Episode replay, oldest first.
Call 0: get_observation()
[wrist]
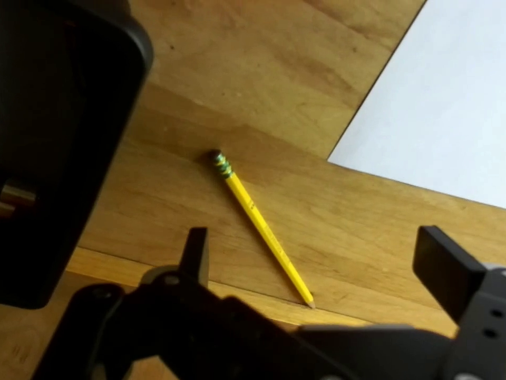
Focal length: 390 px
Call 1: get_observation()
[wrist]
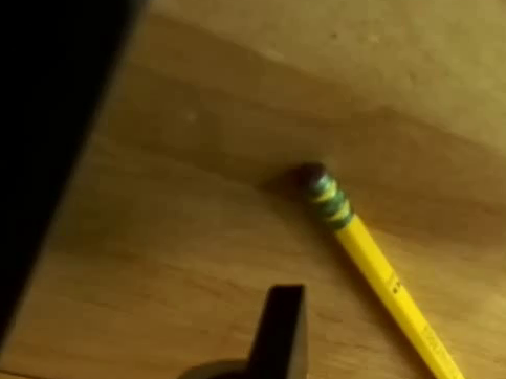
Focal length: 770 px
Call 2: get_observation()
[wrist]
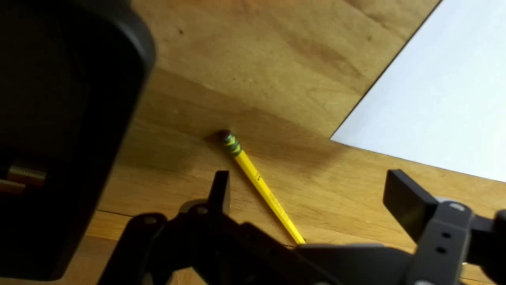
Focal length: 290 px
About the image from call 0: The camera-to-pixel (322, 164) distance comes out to 205 mm.
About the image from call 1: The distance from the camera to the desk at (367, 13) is 135 mm.
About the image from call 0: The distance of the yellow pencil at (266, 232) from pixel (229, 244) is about 30 mm.
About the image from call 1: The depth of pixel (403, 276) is 187 mm.
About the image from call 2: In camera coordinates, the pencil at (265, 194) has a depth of 189 mm.
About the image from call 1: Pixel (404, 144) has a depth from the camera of 156 mm.
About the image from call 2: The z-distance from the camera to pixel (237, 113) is 144 mm.
